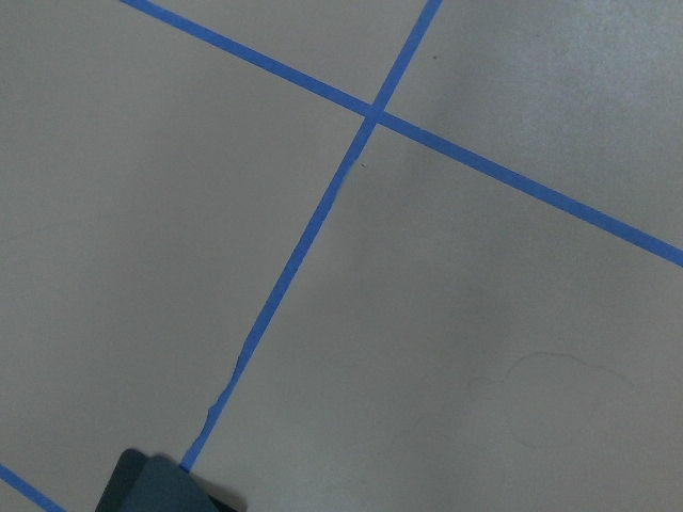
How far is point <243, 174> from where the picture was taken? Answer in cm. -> It's 38.5 cm away.
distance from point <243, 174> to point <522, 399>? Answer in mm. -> Looks like 264 mm.
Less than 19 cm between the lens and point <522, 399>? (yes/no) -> No.
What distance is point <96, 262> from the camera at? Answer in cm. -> The camera is 40.2 cm from point <96, 262>.
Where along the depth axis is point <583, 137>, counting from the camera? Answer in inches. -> 13.6 in or so.
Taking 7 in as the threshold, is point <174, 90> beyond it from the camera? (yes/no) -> Yes.
